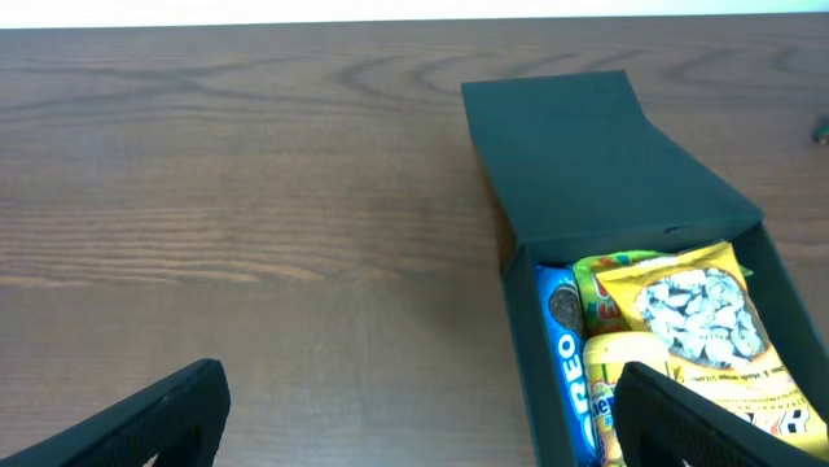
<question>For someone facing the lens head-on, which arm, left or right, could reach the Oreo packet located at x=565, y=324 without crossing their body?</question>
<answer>left</answer>
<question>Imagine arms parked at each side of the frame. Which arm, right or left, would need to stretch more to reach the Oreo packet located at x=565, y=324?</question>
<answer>left</answer>
